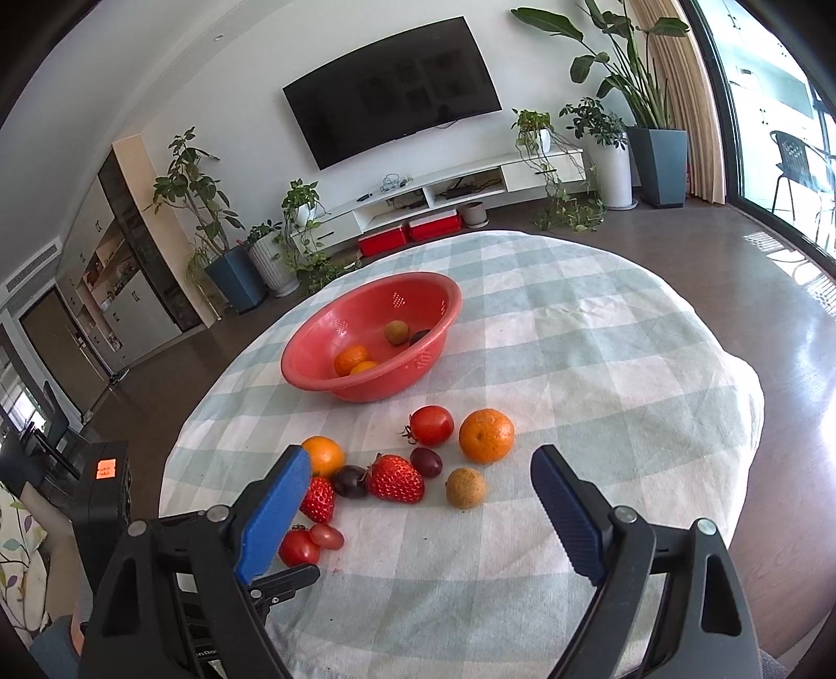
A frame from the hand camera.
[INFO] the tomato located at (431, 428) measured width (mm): 33
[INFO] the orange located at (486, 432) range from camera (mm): 202
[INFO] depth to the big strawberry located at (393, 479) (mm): 201
